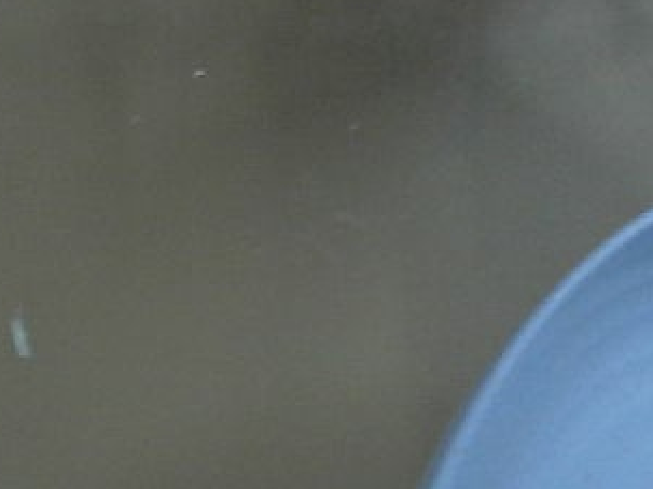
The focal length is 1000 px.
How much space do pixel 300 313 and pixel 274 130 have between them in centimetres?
4.8

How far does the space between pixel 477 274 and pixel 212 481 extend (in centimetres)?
9.4

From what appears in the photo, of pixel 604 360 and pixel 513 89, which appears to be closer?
pixel 604 360

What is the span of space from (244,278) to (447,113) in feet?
0.244

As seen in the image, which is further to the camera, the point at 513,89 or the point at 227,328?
the point at 513,89

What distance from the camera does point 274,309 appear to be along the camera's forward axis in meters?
0.257

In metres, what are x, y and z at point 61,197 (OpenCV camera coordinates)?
(-0.062, -0.011, 0.233)

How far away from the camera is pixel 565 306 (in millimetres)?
178

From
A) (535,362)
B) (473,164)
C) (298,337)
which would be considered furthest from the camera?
(473,164)

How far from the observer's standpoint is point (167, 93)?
244 mm

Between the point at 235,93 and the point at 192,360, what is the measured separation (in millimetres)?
68

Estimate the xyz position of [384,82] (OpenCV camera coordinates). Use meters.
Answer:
(0.015, -0.043, 0.270)

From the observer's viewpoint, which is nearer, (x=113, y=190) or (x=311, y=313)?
(x=113, y=190)

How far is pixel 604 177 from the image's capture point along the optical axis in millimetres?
302

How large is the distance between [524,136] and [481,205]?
0.024 m

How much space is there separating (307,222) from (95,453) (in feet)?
0.259

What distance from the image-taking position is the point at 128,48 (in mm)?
240

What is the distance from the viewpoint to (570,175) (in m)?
0.297

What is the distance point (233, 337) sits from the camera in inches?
9.91

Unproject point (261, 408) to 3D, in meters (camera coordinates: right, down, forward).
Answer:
(-0.017, 0.042, 0.255)

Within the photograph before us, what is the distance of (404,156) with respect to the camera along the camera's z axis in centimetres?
27.3

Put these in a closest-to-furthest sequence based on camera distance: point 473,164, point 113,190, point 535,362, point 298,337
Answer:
point 535,362, point 113,190, point 298,337, point 473,164

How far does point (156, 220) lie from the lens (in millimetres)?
243
